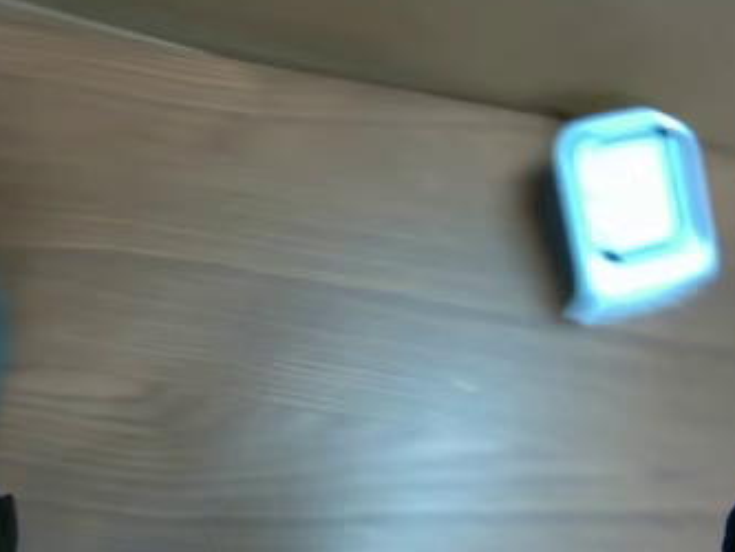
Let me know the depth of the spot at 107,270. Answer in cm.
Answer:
49.1 centimeters.
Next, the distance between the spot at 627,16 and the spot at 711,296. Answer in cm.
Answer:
21.8 centimeters.
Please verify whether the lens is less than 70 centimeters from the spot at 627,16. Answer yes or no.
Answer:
Yes.
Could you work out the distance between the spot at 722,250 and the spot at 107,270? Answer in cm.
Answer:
45.6 centimeters.
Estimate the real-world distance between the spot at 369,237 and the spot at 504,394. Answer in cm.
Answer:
14.5 centimeters.
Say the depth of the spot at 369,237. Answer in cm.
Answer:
52.2 centimeters.
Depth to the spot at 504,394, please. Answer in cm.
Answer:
50.0 centimeters.
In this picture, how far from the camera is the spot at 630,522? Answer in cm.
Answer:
48.4 centimeters.
